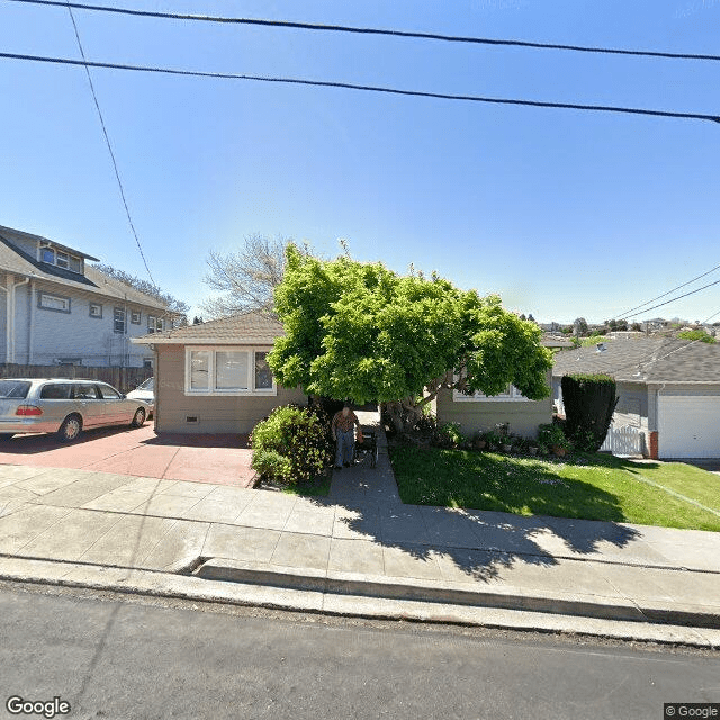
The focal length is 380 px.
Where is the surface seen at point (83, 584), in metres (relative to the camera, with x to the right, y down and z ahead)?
(-3.13, 2.55, 4.26)

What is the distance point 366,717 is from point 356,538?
286 centimetres

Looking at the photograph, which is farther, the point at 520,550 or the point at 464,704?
the point at 520,550

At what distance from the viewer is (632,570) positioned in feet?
17.4

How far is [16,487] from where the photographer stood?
6645 millimetres

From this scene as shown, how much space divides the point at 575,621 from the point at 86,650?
16.4 ft

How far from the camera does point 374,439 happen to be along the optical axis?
9.87 meters

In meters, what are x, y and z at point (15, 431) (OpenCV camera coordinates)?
(-8.32, 1.72, 9.05)

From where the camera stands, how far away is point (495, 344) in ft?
23.9

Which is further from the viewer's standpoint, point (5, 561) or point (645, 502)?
point (645, 502)

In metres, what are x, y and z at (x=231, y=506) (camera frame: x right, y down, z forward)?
(-2.19, 2.50, 6.39)

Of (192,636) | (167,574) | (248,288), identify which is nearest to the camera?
(192,636)

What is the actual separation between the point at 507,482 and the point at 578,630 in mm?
4706

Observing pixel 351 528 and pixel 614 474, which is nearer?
pixel 351 528

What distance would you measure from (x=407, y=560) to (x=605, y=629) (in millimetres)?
2301

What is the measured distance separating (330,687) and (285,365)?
555 cm

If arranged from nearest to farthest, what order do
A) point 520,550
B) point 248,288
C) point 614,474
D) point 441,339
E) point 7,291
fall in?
point 520,550, point 441,339, point 614,474, point 7,291, point 248,288

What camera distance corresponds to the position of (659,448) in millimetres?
13664

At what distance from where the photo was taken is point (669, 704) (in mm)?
3148

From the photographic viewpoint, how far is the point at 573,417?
12867 millimetres

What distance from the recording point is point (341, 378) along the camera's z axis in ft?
21.6

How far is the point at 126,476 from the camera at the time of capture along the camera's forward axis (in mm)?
7516

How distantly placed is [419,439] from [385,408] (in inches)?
61.5
